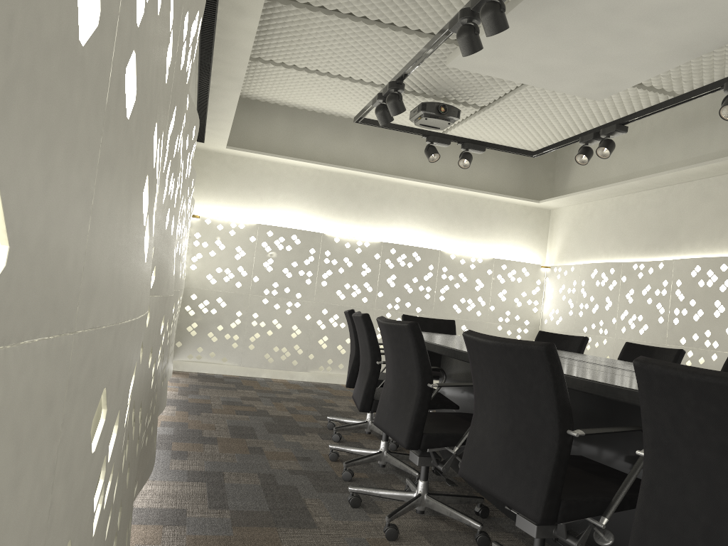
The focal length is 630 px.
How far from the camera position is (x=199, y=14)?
4.07 ft

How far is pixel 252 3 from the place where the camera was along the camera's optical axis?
271cm

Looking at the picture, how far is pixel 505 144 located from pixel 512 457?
486 centimetres

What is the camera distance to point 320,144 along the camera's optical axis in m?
6.06

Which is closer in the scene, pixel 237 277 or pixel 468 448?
pixel 468 448

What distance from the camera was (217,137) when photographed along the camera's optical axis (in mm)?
5222

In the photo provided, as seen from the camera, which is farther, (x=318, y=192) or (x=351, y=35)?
(x=318, y=192)

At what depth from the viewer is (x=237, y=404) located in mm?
4363

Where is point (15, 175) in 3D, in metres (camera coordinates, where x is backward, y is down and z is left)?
(-0.27, -0.04, 0.15)

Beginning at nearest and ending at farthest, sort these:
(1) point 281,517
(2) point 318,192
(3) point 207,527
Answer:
(3) point 207,527 → (1) point 281,517 → (2) point 318,192

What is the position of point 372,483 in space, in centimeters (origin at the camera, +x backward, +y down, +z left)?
(-284, 95, -4)

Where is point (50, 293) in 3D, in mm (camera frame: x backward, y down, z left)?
(-344, 11, 171)

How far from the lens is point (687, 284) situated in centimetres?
464

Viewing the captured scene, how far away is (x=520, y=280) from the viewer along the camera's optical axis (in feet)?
21.7

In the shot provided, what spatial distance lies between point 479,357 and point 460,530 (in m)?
0.88

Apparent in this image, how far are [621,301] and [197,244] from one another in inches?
148

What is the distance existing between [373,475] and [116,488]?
217 cm

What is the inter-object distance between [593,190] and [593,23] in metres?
2.95

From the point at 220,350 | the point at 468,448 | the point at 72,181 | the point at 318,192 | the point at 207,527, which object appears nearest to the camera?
the point at 72,181

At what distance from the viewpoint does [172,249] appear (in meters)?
1.67

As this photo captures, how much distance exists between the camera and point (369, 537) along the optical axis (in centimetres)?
217

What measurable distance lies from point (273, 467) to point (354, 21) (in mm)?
2614

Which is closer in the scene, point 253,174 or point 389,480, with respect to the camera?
point 389,480
